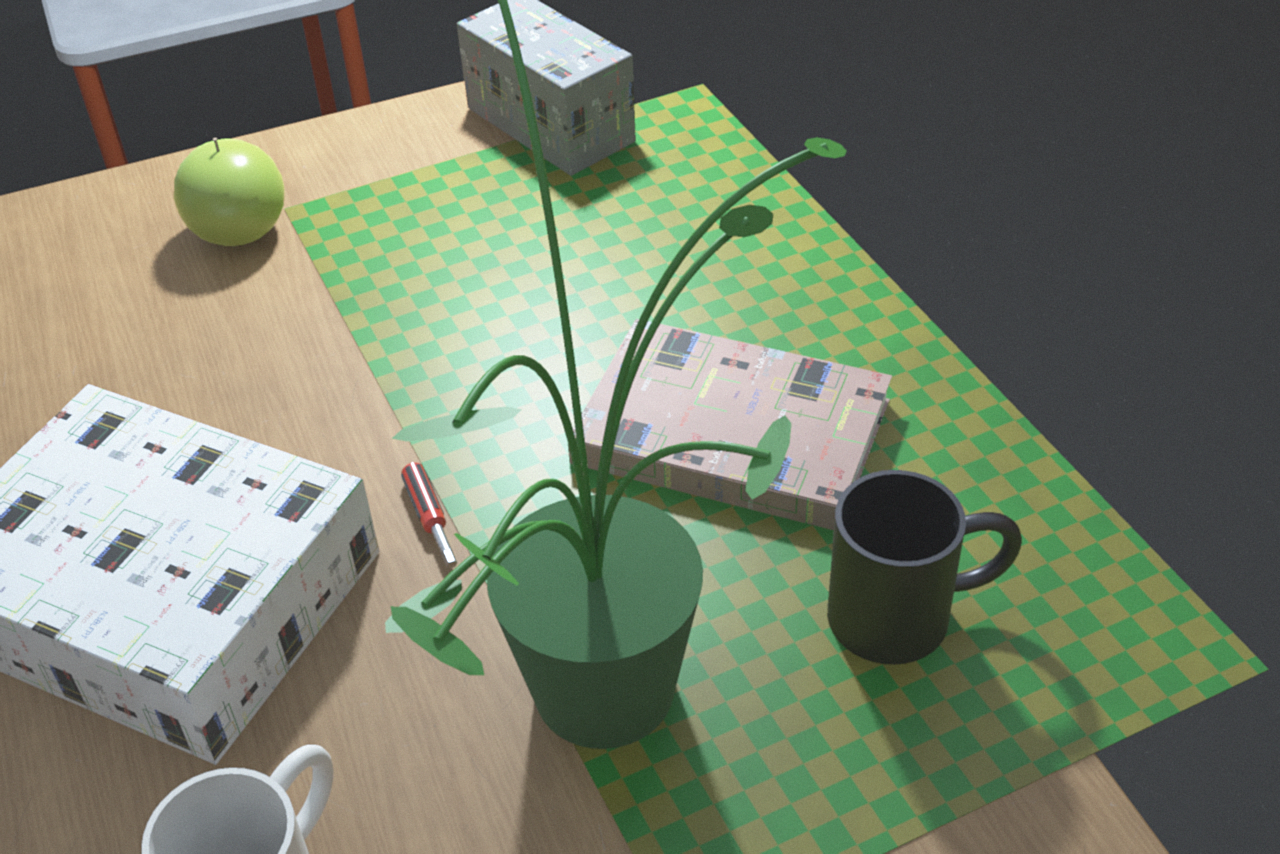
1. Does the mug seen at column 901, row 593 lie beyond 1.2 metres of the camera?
No
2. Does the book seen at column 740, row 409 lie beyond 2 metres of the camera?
No
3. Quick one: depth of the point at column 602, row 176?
1.157 metres
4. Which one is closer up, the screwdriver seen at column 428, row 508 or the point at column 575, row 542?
The point at column 575, row 542
